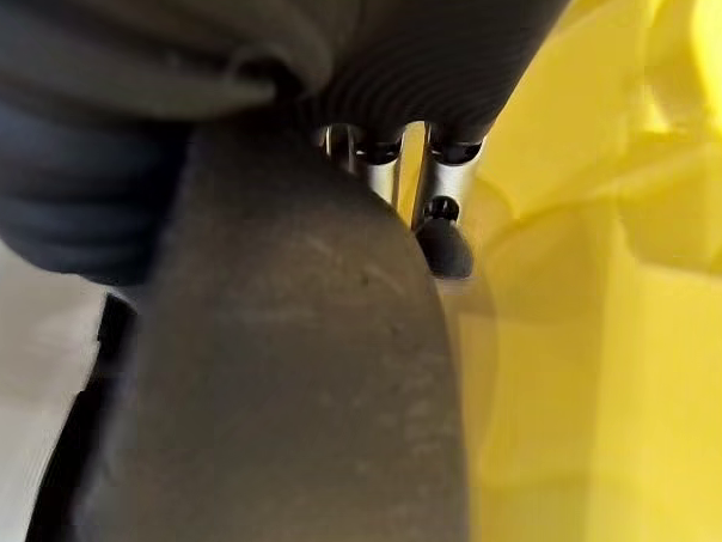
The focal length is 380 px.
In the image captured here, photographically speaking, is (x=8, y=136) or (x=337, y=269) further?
(x=337, y=269)

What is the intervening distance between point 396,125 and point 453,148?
0.082 ft

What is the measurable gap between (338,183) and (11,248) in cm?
5.5

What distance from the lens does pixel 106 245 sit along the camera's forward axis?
0.200 ft

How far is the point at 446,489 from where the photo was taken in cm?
6.1

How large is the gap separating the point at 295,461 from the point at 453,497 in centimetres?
2.8

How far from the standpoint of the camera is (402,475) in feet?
0.191

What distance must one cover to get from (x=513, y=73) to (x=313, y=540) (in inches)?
3.35

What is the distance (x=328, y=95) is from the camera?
2.82 inches

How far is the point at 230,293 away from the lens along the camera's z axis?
5.7cm

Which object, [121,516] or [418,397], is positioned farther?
[418,397]

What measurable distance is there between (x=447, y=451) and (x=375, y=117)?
67mm

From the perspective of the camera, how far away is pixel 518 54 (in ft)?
0.226

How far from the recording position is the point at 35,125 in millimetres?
45

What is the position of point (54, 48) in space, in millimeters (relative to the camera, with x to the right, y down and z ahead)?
(-32, -23, 39)

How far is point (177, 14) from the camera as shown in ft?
0.134

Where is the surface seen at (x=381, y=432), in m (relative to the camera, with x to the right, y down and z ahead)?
(0.003, 0.026, 0.059)

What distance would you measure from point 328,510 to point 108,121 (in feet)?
0.193

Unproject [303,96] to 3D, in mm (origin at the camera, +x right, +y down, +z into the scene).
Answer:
(-10, -30, 66)

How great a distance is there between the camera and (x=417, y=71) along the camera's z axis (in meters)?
0.069

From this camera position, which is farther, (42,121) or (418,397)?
(418,397)
